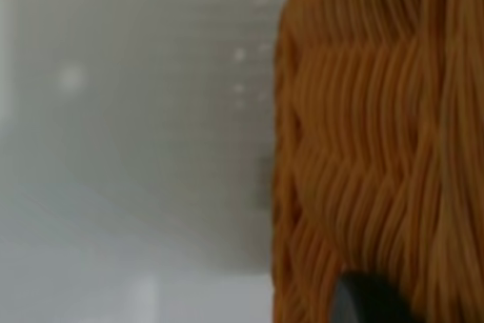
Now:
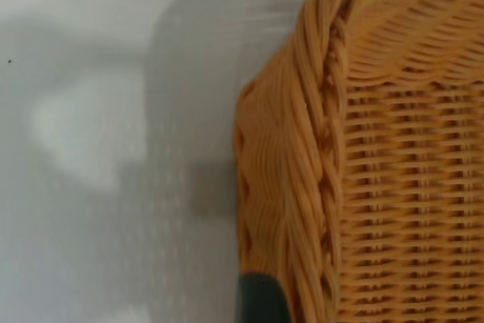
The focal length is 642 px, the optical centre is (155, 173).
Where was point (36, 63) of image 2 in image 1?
out of view
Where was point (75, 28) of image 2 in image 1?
out of view
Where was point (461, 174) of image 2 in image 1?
out of view
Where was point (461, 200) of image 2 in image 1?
out of view
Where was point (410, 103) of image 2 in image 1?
out of view
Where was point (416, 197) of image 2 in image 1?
out of view
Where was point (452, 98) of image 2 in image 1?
out of view
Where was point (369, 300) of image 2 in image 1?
on the gripper
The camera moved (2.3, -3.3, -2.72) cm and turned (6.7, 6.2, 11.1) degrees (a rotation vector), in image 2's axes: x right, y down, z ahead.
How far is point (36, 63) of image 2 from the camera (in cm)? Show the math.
Match in image 1: out of view, so can't triangulate
Depth ≈ 24.0 cm
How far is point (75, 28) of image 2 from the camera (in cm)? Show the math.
Match in image 1: out of view, so can't triangulate
Depth ≈ 24.3 cm
